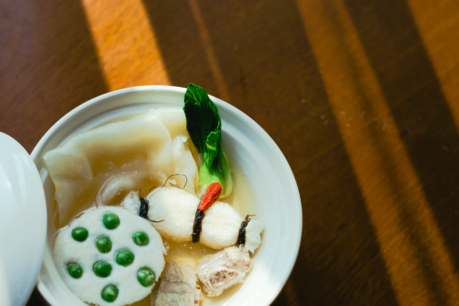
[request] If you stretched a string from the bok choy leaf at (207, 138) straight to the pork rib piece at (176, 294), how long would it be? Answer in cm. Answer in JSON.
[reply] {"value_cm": 7.8}
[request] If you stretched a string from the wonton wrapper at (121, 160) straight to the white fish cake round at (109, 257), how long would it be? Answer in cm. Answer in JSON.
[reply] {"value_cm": 5.7}
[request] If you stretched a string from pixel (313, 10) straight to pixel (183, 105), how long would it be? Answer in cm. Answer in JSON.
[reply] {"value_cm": 12.1}
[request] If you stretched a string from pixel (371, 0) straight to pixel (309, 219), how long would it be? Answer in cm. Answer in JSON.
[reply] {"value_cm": 15.0}
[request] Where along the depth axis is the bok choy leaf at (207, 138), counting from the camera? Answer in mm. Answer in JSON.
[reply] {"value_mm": 209}
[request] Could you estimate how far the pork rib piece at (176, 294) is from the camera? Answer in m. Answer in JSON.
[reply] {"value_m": 0.189}
